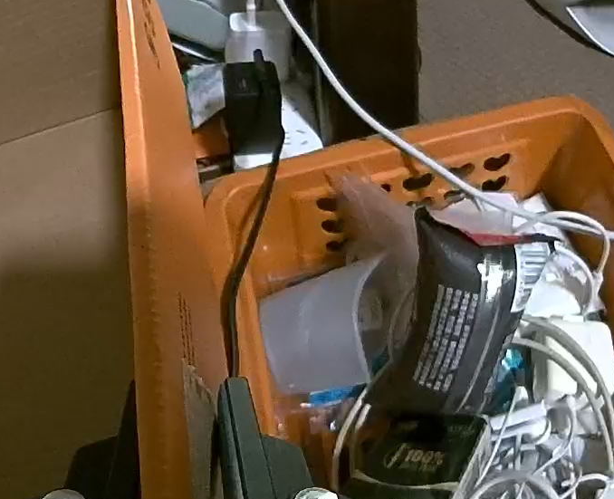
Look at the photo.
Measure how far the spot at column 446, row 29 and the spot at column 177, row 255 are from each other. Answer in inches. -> 18.8 inches
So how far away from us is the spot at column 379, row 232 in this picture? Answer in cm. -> 29.0 centimetres
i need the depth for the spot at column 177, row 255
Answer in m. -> 0.126 metres
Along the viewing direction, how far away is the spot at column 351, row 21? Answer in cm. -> 36.1 centimetres
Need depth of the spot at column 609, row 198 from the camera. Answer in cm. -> 29.1 centimetres
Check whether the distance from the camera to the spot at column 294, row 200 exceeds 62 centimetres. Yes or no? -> No
